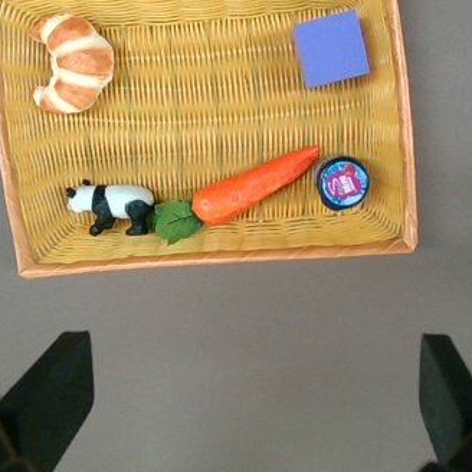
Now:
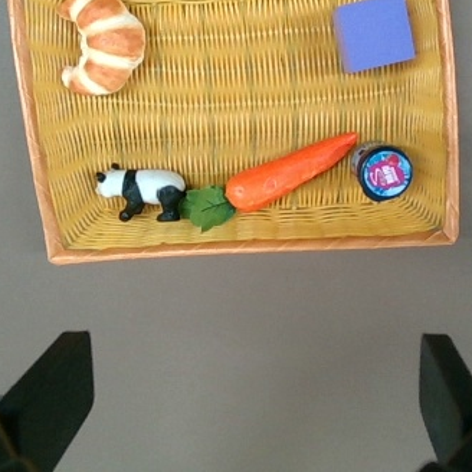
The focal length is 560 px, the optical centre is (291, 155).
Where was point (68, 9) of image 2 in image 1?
[39, 31]
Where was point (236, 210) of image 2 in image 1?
[203, 223]
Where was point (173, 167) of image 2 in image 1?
[142, 183]
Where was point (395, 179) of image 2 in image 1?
[352, 188]
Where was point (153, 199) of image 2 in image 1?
[122, 213]
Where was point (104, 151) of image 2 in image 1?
[75, 168]
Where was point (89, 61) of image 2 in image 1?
[59, 80]
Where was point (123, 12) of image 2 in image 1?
[91, 33]
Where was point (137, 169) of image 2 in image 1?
[107, 184]
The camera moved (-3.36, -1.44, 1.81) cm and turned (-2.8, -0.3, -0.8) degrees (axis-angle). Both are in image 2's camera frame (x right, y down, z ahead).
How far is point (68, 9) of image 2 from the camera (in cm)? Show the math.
Same point in image 1: (39, 31)
Lens distortion: small
Corrected for the turn = (39, 31) rotated by (2.8, 0.3, 0.8) degrees = (41, -1)
Parallax in x = 41 − 68 = -27 px
Pixels from centre = 41 − 291 = -250 px
Depth = (focal length × move right − pixels from centre × move ahead) ÷ parallax = (560 × (-3.36) − (-250) × 1.81) ÷ (-27) = (-1881.6 − (-452.5)) ÷ (-27) = -1429.1 ÷ (-27) = 52.9 cm
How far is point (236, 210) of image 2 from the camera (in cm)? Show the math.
Same point in image 1: (203, 223)
Lens distortion: small
Corrected for the turn = (203, 223) rotated by (2.8, 0.3, 0.8) degrees = (206, 194)
Parallax in x = 206 − 236 = -30 px
Pixels from centre = 206 − 291 = -85 px
Depth = (focal length × move right − pixels from centre × move ahead) ÷ parallax = (560 × (-3.36) − (-85) × 1.81) ÷ (-30) = (-1881.6 − (-153.85)) ÷ (-30) = -1727.75 ÷ (-30) = 57.6 cm
